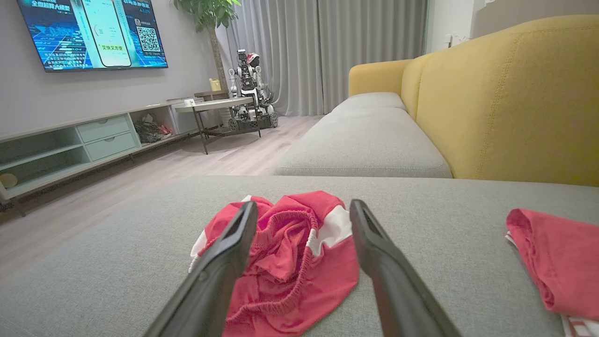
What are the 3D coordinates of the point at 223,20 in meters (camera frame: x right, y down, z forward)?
(-1.070, -2.362, 3.195)

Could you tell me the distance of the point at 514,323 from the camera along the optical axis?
20.0cm

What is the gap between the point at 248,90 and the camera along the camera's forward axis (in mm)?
3025

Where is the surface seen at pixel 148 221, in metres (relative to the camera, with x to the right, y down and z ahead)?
(-0.294, 0.065, 0.443)

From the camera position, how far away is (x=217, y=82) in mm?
3141

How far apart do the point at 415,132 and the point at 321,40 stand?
129.82 inches

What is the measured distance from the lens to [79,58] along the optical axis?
1.885 meters

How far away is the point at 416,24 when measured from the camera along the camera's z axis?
3081 mm

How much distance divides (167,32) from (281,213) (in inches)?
140.04

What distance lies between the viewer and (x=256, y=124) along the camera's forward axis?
297.4 centimetres

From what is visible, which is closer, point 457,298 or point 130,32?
point 457,298

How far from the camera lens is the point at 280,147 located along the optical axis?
7.427 ft

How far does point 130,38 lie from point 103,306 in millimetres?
2994

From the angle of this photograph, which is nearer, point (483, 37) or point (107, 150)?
point (483, 37)

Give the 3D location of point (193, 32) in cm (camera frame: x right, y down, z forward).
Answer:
(-148.6, -215.6, 315.0)

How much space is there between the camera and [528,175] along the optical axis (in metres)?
0.526

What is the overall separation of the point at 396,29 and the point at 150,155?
3598 mm

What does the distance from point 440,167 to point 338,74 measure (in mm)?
3463

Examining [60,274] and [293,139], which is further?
[293,139]

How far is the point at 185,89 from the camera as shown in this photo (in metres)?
3.077

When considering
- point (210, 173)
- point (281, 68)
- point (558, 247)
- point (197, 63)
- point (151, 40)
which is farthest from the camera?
point (281, 68)

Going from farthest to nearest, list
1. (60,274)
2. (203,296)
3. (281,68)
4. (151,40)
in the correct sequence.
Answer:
(281,68) → (151,40) → (60,274) → (203,296)

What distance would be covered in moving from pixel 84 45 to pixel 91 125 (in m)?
0.775
